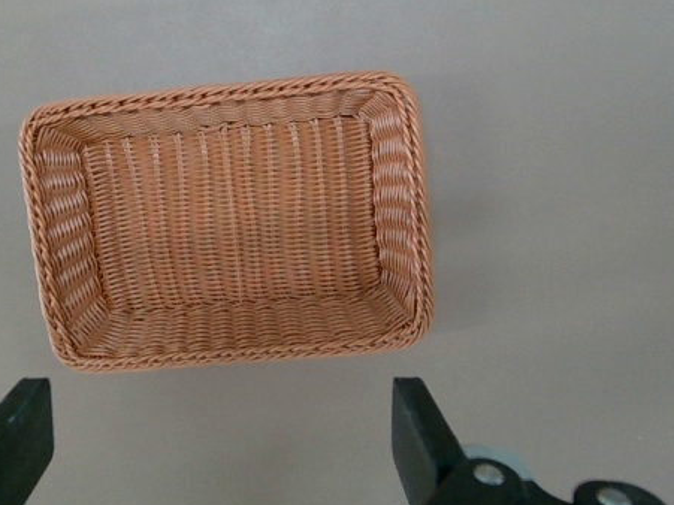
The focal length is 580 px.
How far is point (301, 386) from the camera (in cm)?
57.4
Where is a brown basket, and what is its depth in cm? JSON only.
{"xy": [244, 221], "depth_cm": 55.6}
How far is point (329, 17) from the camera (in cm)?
53.4
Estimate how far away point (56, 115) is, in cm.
49.6
